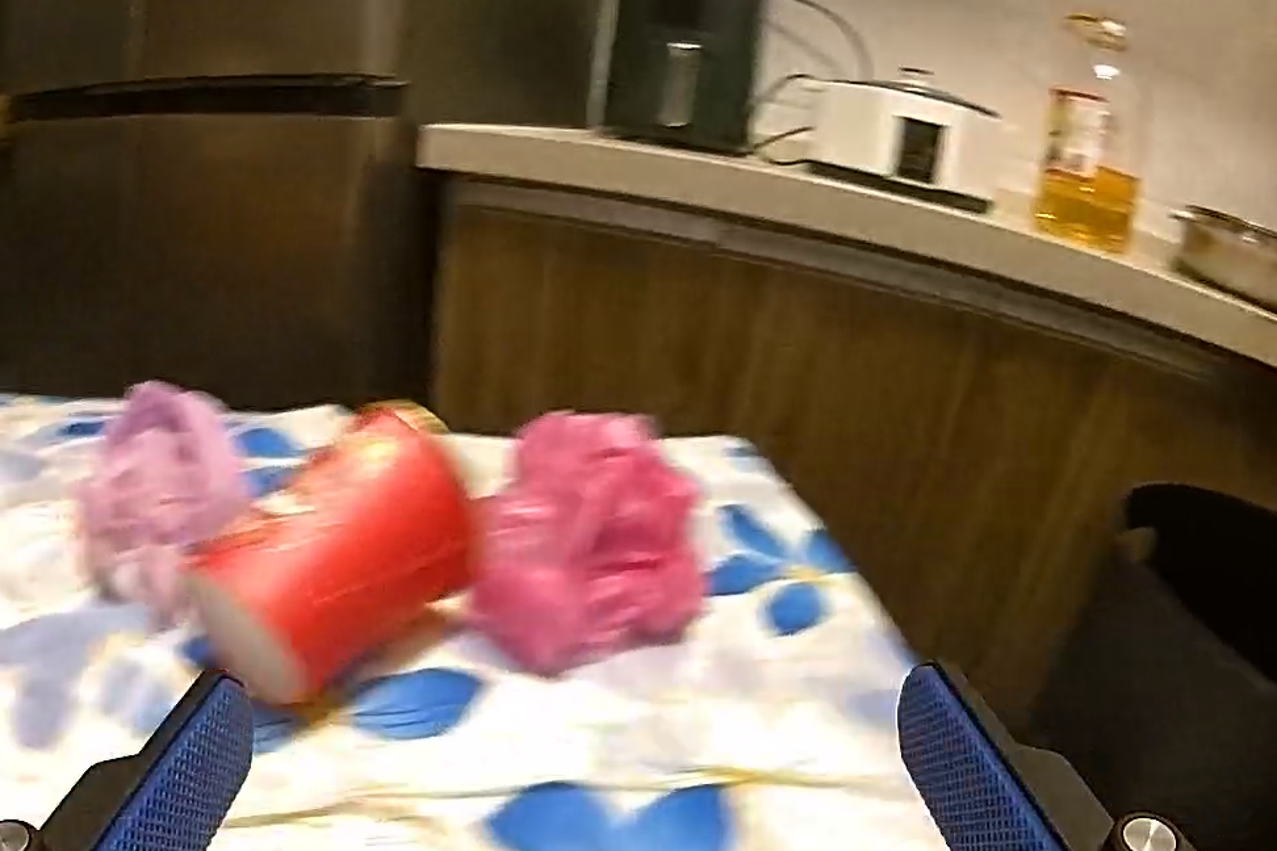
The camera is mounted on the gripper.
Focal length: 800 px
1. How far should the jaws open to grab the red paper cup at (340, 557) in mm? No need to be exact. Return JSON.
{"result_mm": 57}
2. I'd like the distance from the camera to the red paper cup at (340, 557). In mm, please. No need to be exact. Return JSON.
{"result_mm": 220}
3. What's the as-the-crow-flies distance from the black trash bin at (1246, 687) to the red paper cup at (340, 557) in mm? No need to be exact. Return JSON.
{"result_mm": 287}
